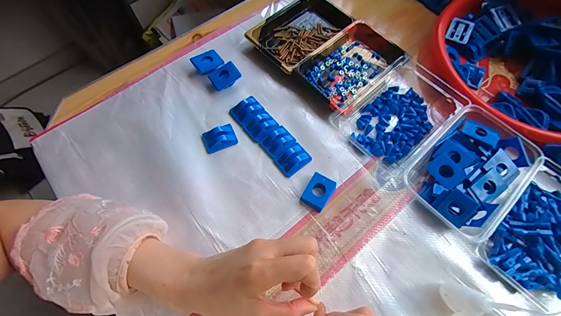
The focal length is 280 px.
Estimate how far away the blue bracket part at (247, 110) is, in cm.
40.7
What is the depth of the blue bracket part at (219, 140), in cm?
38.7
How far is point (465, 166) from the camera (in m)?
0.339
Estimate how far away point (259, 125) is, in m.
0.390
